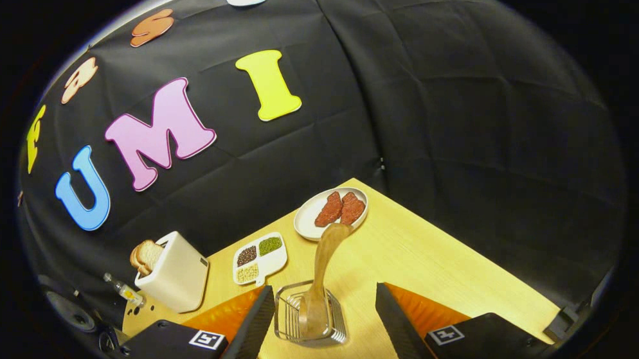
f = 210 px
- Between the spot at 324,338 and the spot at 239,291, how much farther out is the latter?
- About 204 millimeters.
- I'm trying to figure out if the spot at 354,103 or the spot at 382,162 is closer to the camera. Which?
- The spot at 354,103.
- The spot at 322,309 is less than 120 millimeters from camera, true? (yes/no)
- No.
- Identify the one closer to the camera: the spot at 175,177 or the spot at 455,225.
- The spot at 175,177.
